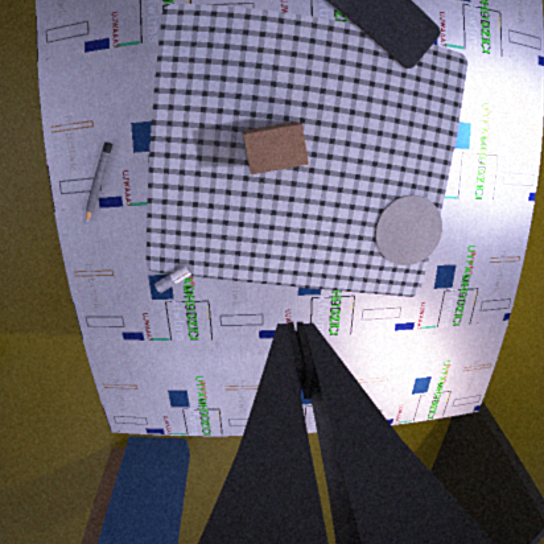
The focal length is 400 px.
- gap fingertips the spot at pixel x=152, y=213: 0.377 m
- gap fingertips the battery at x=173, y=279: 0.377 m
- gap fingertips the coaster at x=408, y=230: 0.400 m
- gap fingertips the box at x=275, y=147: 0.288 m
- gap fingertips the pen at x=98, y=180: 0.391 m
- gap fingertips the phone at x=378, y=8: 0.416 m
